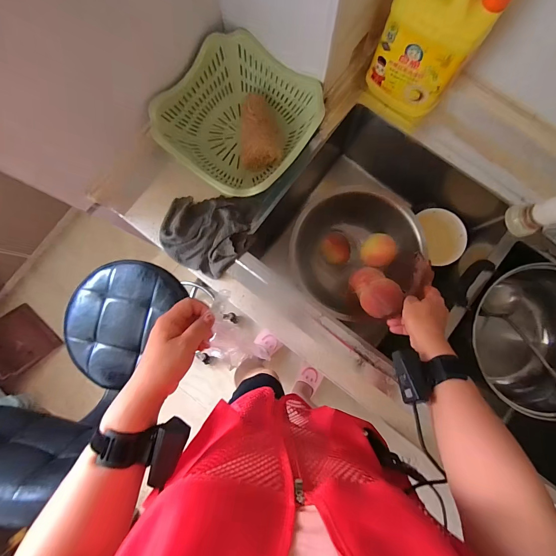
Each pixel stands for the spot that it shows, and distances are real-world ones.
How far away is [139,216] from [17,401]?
1198 mm

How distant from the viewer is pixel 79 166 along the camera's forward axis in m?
0.53

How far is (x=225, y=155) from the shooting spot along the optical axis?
58.9cm

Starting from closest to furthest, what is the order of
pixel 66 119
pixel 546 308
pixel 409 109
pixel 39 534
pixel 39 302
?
pixel 39 534, pixel 66 119, pixel 409 109, pixel 546 308, pixel 39 302

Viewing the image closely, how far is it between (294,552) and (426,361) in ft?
1.00

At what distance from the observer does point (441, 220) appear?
720mm

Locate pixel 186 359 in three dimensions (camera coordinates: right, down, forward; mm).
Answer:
(-111, 99, 366)

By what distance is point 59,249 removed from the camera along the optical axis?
4.703 feet

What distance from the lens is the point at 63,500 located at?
31.4cm

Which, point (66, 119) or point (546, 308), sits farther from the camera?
point (546, 308)

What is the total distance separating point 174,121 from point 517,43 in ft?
1.94

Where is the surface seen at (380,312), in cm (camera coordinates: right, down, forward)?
(18.9, 6.4, 55.9)

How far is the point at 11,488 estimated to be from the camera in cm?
46.6

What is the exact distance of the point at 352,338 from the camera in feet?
1.85

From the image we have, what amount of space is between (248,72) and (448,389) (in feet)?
2.08

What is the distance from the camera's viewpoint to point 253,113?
21.43 inches

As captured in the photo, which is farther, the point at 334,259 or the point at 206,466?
the point at 334,259

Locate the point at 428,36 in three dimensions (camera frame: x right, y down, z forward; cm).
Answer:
(21.9, -35.0, 43.7)

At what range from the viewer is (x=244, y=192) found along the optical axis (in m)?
0.52

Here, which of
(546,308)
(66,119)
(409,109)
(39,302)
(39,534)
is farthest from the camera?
(39,302)

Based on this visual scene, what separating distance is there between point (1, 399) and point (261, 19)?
156.6 cm

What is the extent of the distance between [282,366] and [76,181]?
104.4 cm

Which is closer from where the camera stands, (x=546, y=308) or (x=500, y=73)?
(x=500, y=73)
